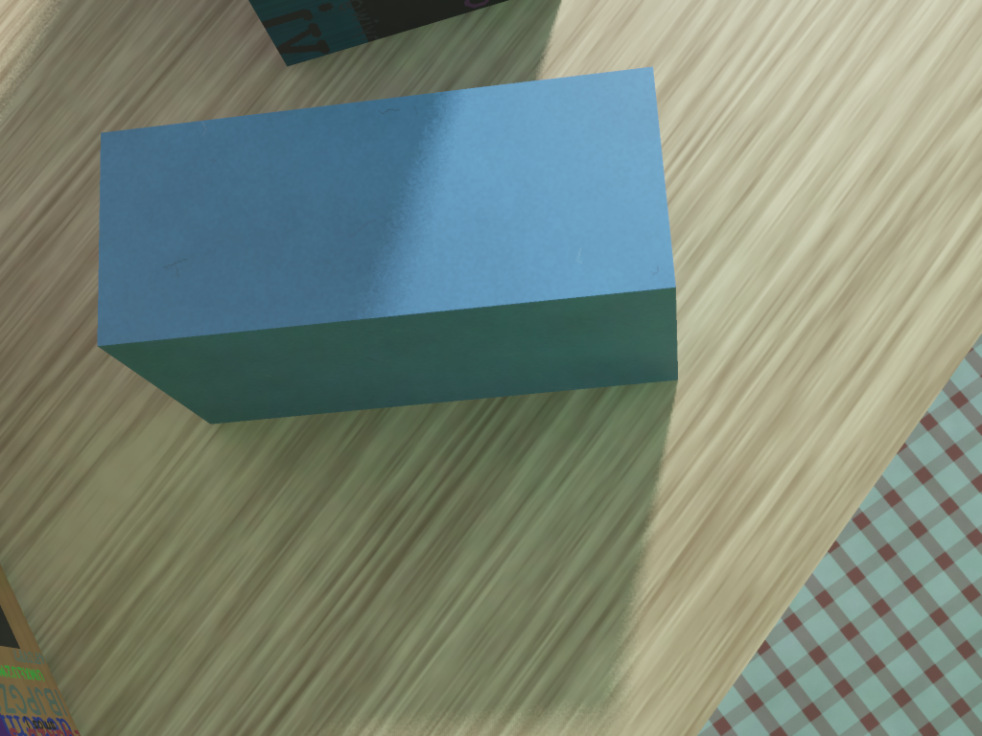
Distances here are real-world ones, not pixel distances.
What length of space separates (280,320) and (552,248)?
0.146ft

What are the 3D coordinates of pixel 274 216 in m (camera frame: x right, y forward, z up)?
(-0.035, 0.226, 0.025)

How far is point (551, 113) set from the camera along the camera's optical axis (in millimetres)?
224

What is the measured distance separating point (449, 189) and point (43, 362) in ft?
0.359

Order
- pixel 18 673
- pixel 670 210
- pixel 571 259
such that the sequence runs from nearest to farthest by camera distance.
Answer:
pixel 571 259
pixel 18 673
pixel 670 210

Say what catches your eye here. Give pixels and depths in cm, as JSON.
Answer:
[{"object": "block", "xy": [392, 250], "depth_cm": 22.2}]

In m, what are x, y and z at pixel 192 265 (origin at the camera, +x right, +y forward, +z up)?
(-0.048, 0.226, 0.017)

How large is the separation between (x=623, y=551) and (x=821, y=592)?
780mm

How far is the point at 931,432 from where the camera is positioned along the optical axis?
1.019 metres

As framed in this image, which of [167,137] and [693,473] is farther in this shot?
[693,473]

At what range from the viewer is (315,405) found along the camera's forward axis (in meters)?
0.269

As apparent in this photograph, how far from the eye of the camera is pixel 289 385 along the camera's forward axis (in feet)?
0.833

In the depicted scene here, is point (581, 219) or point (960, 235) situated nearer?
point (581, 219)

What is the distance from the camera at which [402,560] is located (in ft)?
0.870

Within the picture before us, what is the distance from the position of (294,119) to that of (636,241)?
61 millimetres

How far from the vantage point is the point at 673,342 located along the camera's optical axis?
0.243m

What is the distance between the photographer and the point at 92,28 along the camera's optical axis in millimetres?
306

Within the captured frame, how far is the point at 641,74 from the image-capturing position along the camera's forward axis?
0.224 m
